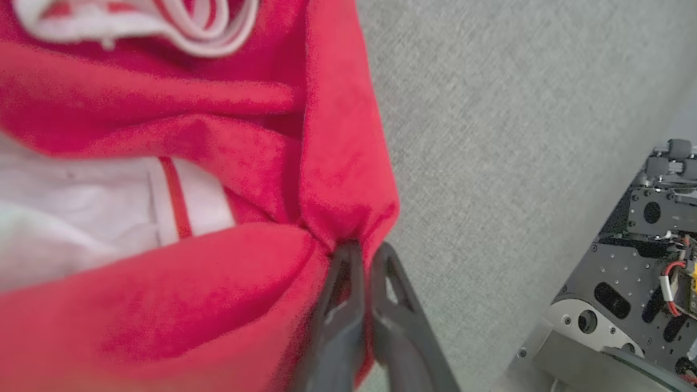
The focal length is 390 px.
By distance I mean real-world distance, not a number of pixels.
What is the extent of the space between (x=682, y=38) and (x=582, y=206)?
10.9 cm

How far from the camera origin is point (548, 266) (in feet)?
0.612

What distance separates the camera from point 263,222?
12.4 cm

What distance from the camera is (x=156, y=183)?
0.121m

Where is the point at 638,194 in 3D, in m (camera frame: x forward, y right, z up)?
(0.391, 0.303, 0.001)

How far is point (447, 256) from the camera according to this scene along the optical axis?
0.546 feet

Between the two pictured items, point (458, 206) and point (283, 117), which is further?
point (458, 206)

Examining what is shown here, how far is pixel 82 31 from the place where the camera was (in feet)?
0.351

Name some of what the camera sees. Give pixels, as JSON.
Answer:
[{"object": "garment", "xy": [100, 332]}]

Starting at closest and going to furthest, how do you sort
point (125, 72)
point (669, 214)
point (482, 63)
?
point (125, 72) < point (482, 63) < point (669, 214)

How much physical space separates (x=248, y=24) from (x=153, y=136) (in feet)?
0.144

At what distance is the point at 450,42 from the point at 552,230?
0.331 feet

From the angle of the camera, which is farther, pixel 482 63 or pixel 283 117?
pixel 482 63

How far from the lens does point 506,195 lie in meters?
0.172

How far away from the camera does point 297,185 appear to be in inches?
4.92

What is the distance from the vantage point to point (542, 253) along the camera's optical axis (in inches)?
7.24

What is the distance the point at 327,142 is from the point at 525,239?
116 mm

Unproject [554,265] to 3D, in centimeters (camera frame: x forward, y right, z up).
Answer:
(18.8, 10.1, -3.4)
